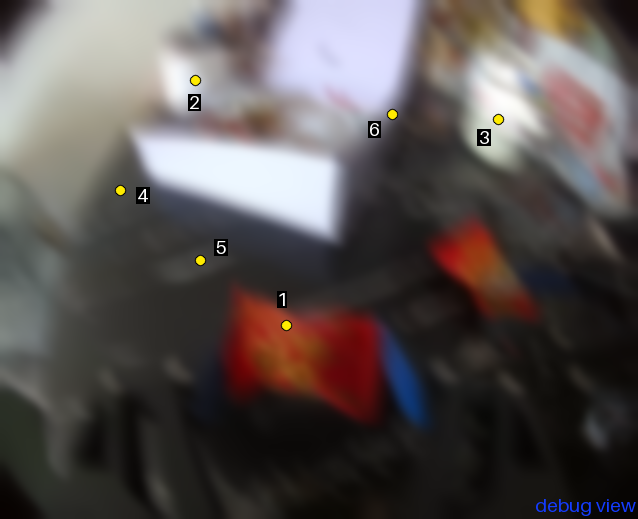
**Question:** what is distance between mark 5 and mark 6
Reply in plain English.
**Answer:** The Euclidean distance from mark 5 to mark 6 measures 0.239 m.

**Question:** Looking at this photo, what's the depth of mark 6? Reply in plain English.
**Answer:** Mark 6 lies at roughly 0.226 m from the camera.

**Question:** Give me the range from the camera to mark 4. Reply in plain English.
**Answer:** The camera is separated from mark 4 by 0.219 m.

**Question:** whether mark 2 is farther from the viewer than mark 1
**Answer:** Yes.

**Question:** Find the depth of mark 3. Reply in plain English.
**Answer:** Along the camera's viewing axis, mark 3 is 0.195 m out.

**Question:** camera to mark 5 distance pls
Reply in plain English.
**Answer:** The depth of mark 5 is 0.155 m.

